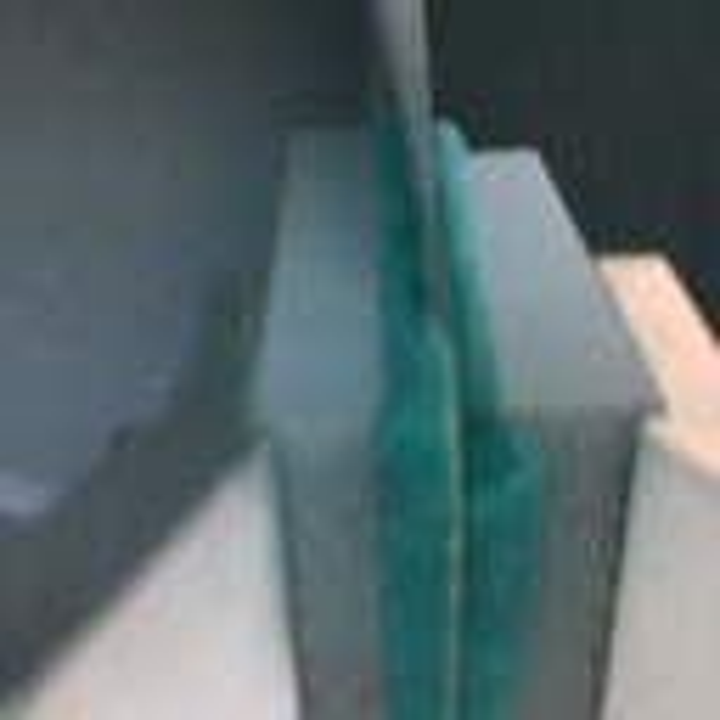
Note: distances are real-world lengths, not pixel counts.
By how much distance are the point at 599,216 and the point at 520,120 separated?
4.3cm

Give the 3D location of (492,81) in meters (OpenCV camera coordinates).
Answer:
(0.049, -0.080, 0.256)

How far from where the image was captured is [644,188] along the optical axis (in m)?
0.269

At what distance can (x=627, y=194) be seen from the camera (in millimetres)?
270

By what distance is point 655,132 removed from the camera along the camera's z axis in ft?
0.860

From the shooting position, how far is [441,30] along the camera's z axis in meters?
0.253

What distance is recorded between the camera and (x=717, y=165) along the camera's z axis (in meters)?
0.264

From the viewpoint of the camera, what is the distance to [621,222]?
27.3cm

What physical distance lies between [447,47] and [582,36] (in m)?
0.048

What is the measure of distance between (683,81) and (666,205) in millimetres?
35

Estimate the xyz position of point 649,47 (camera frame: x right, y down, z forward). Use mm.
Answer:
(106, -88, 253)

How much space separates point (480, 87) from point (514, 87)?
0.043 feet

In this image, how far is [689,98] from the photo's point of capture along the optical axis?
0.845ft

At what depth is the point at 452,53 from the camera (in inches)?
10.03

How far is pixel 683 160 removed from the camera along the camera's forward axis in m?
0.265

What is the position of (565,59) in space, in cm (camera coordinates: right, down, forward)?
(7.6, -8.5, 25.4)
